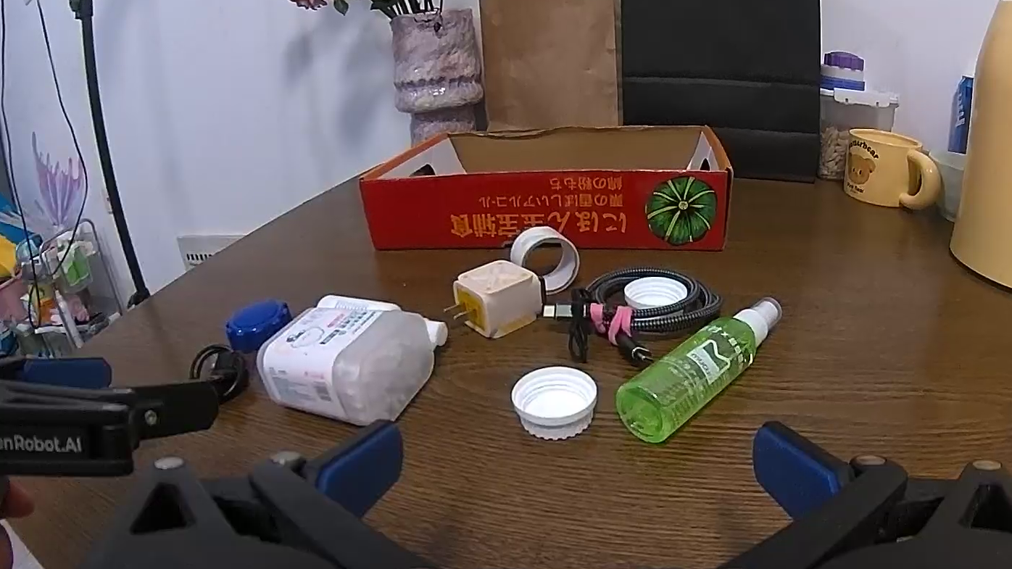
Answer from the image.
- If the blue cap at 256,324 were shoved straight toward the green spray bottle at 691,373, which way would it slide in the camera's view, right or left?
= right
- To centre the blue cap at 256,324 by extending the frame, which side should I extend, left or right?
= left
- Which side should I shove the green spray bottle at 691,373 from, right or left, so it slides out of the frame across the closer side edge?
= left
